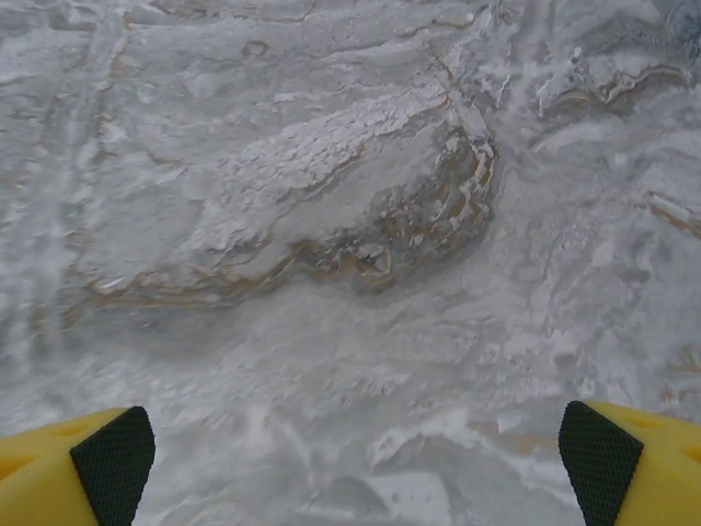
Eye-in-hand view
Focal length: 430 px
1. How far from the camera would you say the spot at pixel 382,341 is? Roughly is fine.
About 19 centimeters.
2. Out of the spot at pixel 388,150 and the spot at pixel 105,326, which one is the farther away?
The spot at pixel 388,150.
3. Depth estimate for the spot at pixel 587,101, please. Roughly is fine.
About 23 centimeters.
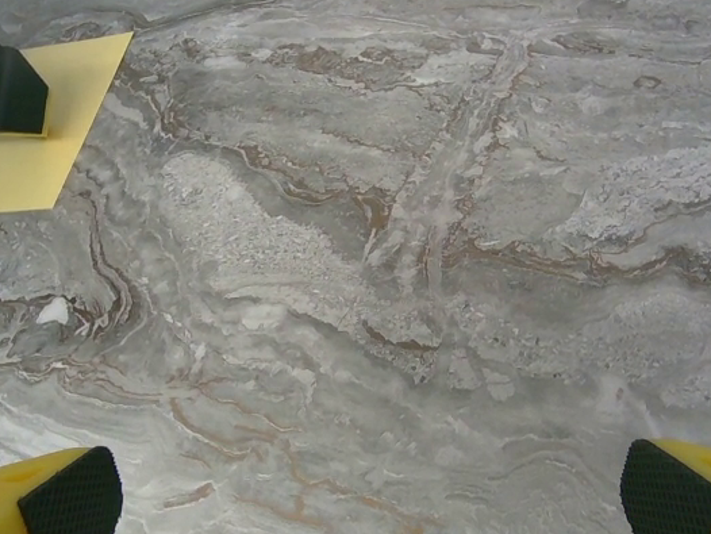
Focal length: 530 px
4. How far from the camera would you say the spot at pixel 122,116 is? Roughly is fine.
About 40 centimeters.
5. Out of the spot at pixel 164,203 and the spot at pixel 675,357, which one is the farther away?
The spot at pixel 164,203.
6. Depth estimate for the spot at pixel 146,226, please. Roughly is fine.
About 33 centimeters.
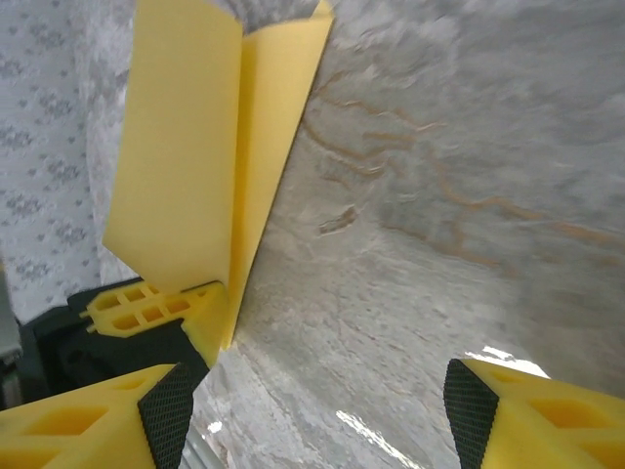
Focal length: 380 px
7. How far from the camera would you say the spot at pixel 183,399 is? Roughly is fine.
About 9 centimeters.
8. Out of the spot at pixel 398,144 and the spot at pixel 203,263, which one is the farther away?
The spot at pixel 203,263.
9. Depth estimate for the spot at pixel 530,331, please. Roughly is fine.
About 10 centimeters.
